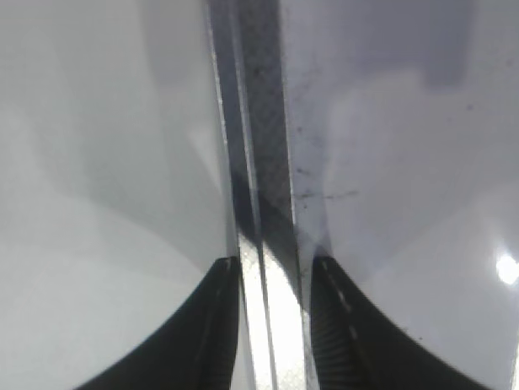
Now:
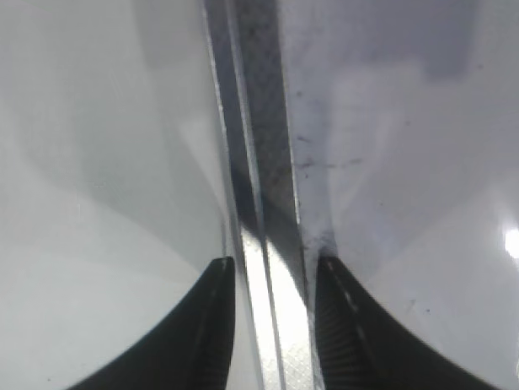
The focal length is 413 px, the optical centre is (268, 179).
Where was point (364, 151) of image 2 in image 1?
[359, 182]
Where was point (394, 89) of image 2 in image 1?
[388, 124]
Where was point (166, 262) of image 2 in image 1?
[165, 287]
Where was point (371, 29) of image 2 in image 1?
[367, 69]
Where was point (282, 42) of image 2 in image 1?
[283, 79]
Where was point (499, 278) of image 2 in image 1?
[487, 305]
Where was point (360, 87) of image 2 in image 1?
[356, 122]
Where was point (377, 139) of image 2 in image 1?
[371, 171]
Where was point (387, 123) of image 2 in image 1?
[382, 156]
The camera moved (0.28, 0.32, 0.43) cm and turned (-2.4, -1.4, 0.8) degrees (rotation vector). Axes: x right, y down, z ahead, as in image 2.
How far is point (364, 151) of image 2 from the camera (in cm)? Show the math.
Match in image 1: (359, 182)
Lens distortion: small
Corrected for the turn = (359, 182) rotated by (2.4, 1.4, -0.8) degrees = (370, 163)
Parallax in y = 163 − 151 = 12 px
Pixels from centre = 163 − 179 = -16 px
Depth = (focal length × move down − pixels from centre × move ahead) / parallax = (413 × 0.32 − (-16) × 0.43) / 12 = (132.16 − (-6.88)) / 12 = 139.04 / 12 = 11.6 cm
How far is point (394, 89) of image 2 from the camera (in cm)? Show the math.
Match in image 1: (388, 124)
Lens distortion: small
Corrected for the turn = (388, 124) rotated by (2.4, 1.4, -0.8) degrees = (399, 104)
Parallax in y = 104 − 89 = 15 px
Pixels from centre = 104 − 179 = -75 px
Depth = (focal length × move down − pixels from centre × move ahead) / parallax = (413 × 0.32 − (-75) × 0.43) / 15 = (132.16 − (-32.25)) / 15 = 164.41 / 15 = 11.0 cm
